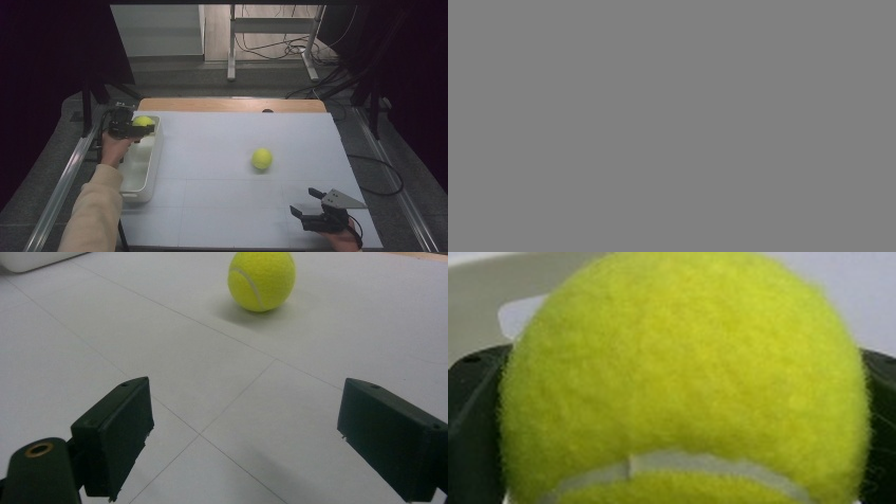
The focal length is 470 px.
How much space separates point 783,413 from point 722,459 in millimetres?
11

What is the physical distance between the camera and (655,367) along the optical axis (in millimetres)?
70

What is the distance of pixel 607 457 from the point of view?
71mm

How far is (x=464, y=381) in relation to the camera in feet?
0.289

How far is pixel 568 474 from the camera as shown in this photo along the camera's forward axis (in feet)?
0.242

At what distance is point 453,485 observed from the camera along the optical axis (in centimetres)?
7.3

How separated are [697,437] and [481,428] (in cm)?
4.0

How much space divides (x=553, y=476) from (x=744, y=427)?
0.105 feet

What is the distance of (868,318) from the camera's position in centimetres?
27.1

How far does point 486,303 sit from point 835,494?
0.391 feet

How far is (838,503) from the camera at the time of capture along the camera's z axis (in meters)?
0.080

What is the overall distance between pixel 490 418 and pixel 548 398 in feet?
0.063

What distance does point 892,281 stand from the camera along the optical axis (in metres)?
0.287

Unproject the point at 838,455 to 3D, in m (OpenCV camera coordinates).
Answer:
(0.027, 0.013, 0.077)

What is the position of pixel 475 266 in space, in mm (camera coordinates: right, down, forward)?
(-58, -33, 138)

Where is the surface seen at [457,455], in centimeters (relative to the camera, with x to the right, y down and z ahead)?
(-3.4, 1.2, 7.3)

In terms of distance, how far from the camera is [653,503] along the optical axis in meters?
0.070

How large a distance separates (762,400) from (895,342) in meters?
0.225
